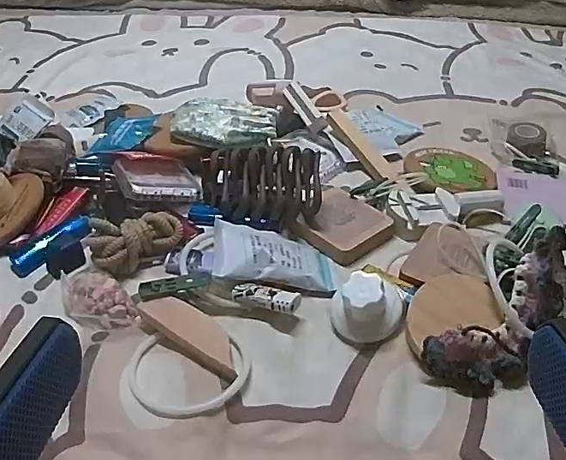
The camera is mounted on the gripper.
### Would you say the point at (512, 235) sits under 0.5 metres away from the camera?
Yep.

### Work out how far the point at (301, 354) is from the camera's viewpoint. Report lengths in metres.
0.352

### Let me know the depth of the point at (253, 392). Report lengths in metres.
0.328

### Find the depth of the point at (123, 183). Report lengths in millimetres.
456

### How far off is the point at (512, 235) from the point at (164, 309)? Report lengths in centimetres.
27.7

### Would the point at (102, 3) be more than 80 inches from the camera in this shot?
Nope.

